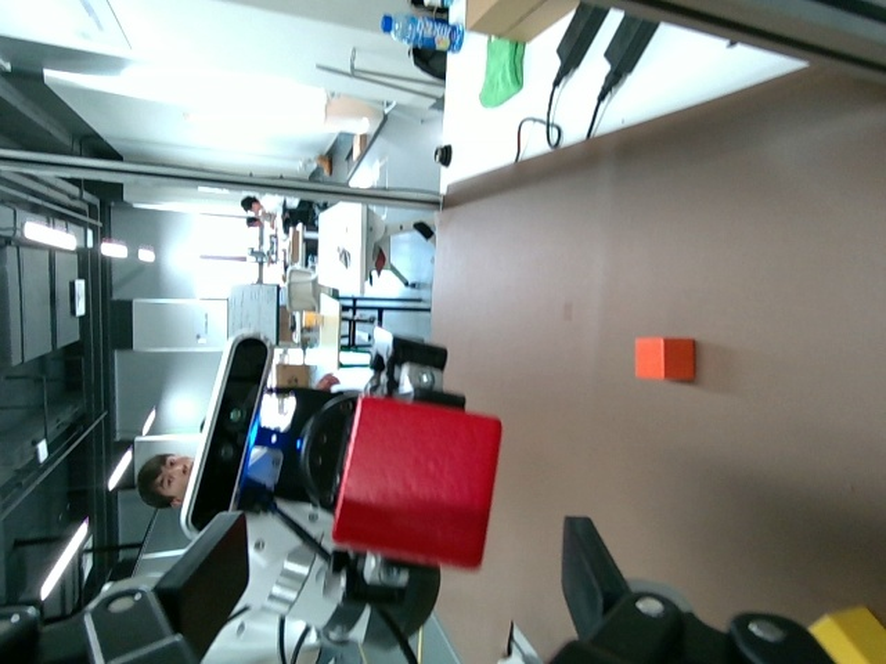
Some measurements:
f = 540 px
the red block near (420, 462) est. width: 2.0 inches
